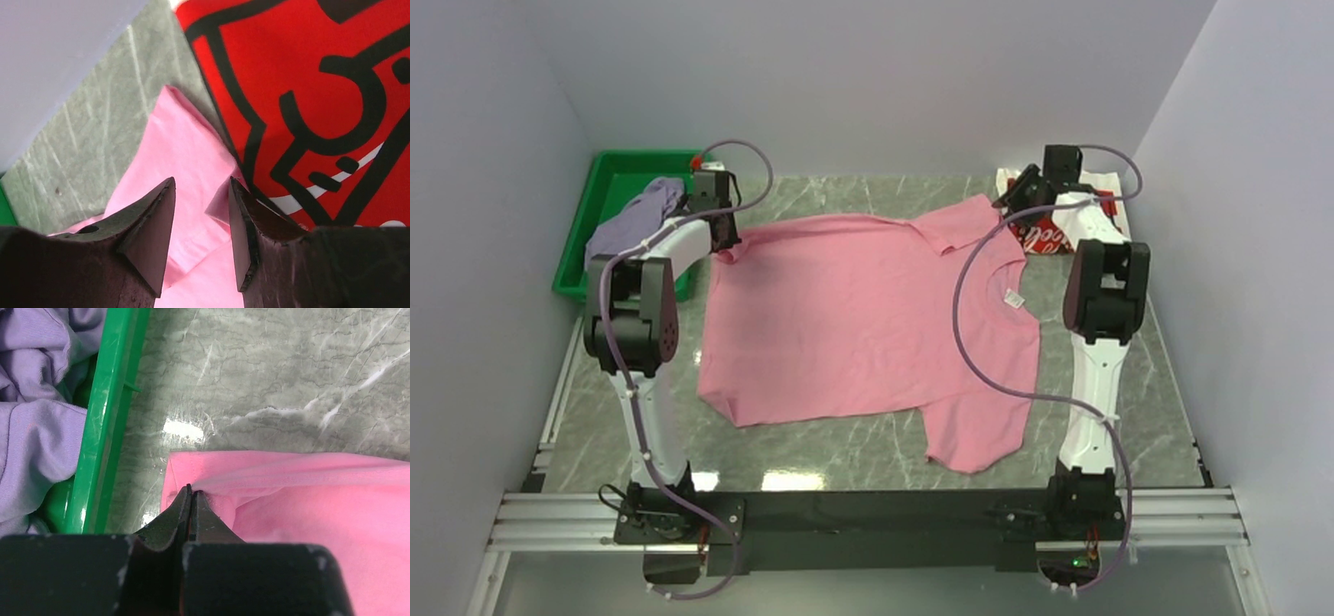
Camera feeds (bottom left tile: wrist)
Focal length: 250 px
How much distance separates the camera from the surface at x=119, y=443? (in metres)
around 0.180 metres

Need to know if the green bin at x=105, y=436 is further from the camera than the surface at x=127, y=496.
no

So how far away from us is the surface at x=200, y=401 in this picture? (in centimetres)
around 18.3 centimetres

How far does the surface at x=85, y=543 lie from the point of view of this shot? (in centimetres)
around 3.3 centimetres

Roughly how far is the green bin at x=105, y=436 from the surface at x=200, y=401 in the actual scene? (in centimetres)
around 7.9 centimetres

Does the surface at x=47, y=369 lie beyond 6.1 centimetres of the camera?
yes

